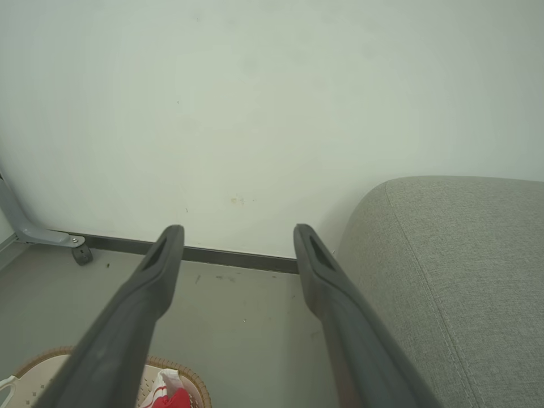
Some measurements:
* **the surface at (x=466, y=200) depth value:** 0.390 m
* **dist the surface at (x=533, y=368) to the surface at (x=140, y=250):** 0.768 m
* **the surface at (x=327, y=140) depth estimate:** 0.530 m
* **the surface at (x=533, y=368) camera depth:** 0.202 m
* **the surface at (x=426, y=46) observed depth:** 0.433 m
